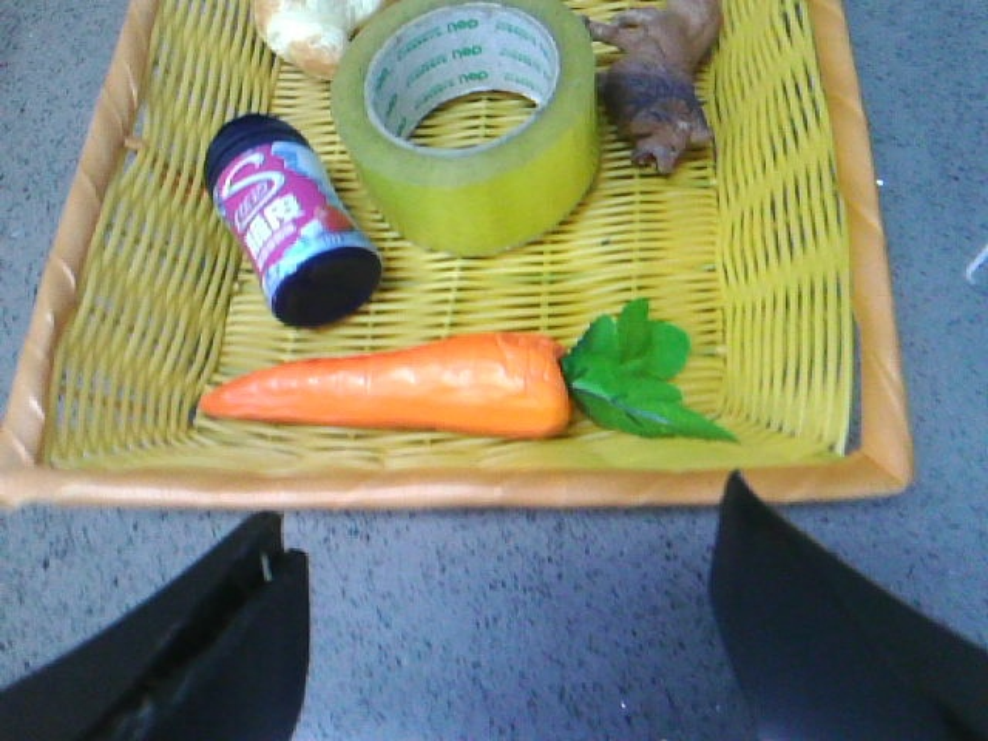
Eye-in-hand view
1. From the camera, how far is the carrot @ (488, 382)? I need it in centimetres. Answer in JSON.
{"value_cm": 26.8}
2. How much more forward travel do the fingers need to be level with the tape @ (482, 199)? I need it in centimetres. Answer in JSON.
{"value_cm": 20.3}
3. up or down, end-effector frame, gripper line to the tape, how far
I need it in centimetres. Answer in JSON. Use signs: + is down.
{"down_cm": -2.2}
4. Which way, and how far, should the hand shift sideways to be centered on the carrot? I need it in centimetres. Answer in JSON. Use signs: + is left.
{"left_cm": 0.4}
